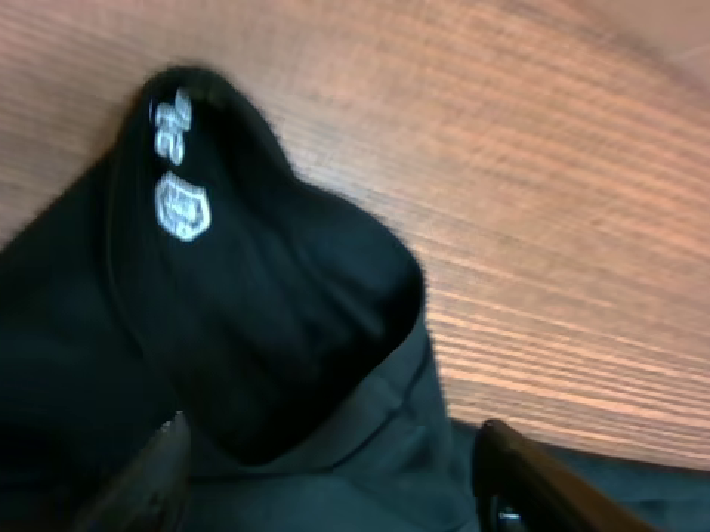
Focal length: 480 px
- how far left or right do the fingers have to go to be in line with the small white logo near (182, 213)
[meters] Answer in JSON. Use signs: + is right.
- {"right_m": -0.045}
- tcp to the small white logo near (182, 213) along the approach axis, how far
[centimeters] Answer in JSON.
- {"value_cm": 6.7}
